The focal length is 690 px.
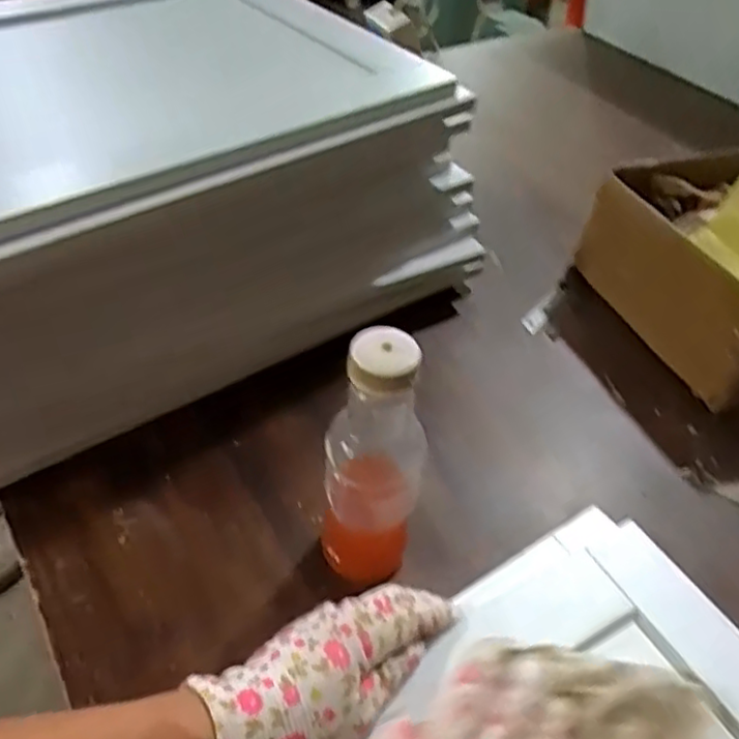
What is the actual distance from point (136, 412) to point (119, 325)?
79mm

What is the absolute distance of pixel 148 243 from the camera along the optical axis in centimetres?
51.2

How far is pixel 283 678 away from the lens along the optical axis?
0.336 meters

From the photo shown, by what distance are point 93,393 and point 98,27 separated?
1.239ft

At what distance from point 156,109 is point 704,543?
2.560 ft

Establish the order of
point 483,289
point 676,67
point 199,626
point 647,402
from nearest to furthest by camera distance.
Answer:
1. point 199,626
2. point 647,402
3. point 483,289
4. point 676,67

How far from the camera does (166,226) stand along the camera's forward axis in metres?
0.504

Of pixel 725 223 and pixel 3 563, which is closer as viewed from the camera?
pixel 725 223

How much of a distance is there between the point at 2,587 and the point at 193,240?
106.7 cm

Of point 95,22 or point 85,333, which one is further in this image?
point 95,22

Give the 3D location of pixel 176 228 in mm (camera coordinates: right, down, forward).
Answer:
(-142, -104, 509)

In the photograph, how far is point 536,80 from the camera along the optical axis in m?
1.220

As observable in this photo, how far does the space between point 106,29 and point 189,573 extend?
0.536m

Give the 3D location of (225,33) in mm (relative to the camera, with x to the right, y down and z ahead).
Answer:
(-163, -380, 784)

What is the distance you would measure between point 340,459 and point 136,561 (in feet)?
0.597

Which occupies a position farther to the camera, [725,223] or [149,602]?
[725,223]

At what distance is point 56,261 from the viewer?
0.478 m

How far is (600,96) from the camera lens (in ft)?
4.121

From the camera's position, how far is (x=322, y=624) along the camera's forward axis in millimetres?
364

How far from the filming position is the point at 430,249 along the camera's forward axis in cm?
67.4

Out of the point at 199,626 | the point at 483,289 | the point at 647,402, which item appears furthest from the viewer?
the point at 483,289

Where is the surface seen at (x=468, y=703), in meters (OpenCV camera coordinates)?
(0.048, 0.163, 0.339)

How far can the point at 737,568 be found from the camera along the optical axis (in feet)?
1.689
